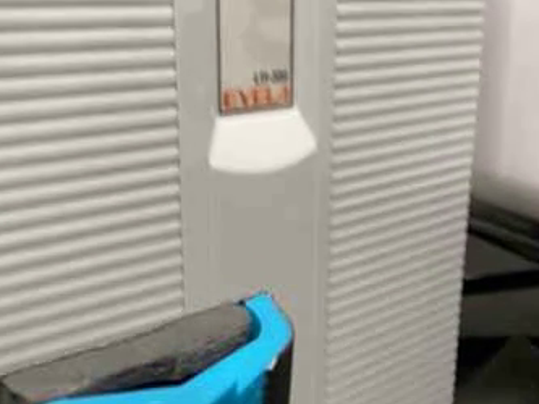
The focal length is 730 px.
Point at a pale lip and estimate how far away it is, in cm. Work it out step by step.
Position in the image: (264, 143)
Endpoints: (258, 112), (265, 173)
Size in pixels = sqrt((265 - 258)^2 + (173 - 112)^2) = 61 px
Actual size: about 2.4 cm
Depth = focal length * actual size / size in pixels = 730 * 2.4 / 61 = 28.7 cm
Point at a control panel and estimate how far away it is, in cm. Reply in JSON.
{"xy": [258, 7], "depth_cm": 26.6}
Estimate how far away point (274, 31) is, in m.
0.27
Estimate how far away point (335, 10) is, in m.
0.28
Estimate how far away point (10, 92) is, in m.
0.22
